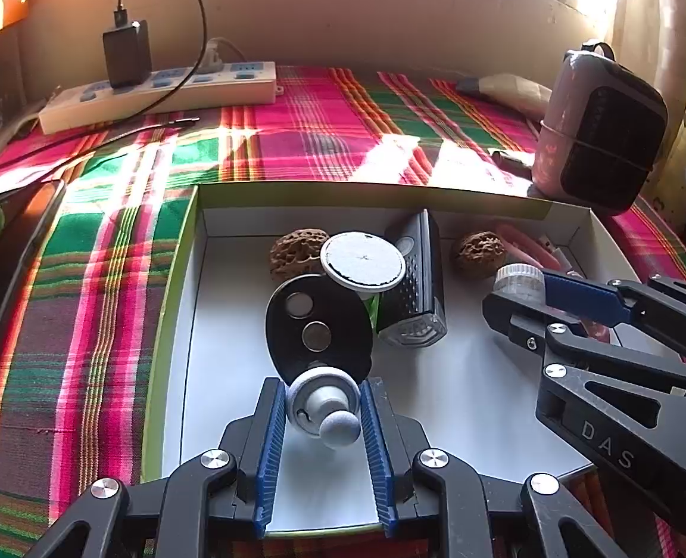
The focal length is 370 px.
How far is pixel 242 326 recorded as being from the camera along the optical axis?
0.153 meters

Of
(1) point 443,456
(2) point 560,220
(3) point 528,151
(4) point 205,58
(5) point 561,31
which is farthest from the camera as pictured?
(5) point 561,31

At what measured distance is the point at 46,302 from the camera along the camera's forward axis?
5.71 inches

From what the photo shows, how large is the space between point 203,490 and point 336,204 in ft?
0.467

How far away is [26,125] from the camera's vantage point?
11.25 inches

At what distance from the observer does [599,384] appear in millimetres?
87

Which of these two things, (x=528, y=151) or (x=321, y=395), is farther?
(x=528, y=151)

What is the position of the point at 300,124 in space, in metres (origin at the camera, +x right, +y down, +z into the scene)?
(-0.035, -0.131, 0.291)

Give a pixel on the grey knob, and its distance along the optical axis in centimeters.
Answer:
(323, 410), 11.0 centimeters

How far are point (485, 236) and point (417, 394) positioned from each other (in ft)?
0.293

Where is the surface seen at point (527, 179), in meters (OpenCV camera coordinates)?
(0.162, -0.088, 0.286)

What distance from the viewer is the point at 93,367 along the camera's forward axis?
129 mm

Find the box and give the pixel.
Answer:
(570, 223)

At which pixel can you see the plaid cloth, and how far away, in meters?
(84, 277), 0.159 meters

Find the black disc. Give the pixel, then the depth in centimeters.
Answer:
[317,328], 12.8 centimeters

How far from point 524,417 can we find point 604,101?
0.229 m

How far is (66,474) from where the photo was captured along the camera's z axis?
0.097 meters

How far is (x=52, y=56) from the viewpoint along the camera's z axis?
1.027 ft

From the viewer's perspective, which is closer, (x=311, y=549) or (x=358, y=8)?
(x=311, y=549)

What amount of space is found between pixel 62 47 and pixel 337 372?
54.7 cm

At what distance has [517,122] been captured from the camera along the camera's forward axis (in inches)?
15.61
